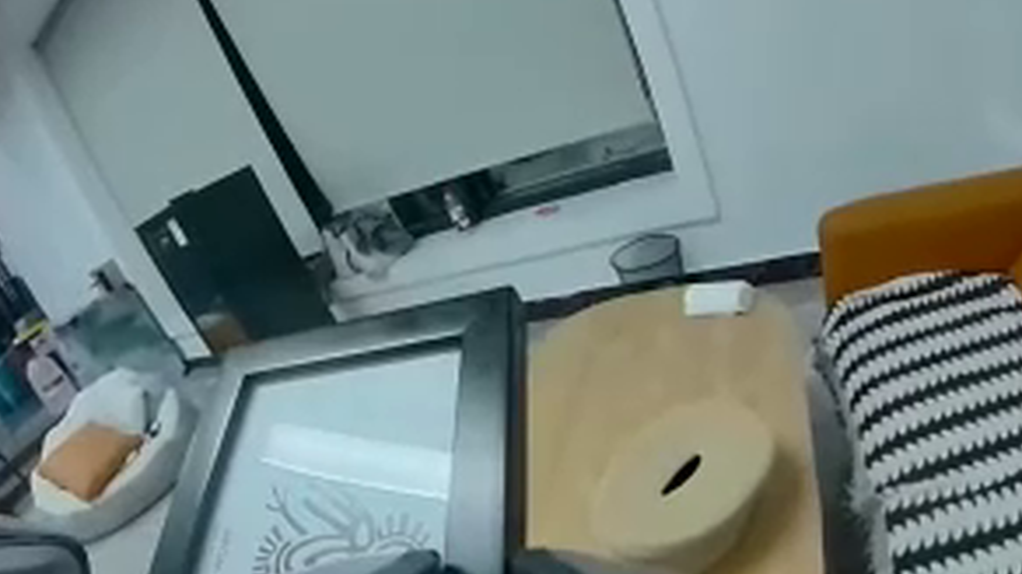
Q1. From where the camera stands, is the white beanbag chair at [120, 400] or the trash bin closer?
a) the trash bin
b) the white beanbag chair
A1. a

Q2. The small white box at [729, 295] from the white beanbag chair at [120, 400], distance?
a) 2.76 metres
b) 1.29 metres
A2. a

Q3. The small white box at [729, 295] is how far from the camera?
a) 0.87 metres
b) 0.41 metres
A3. a

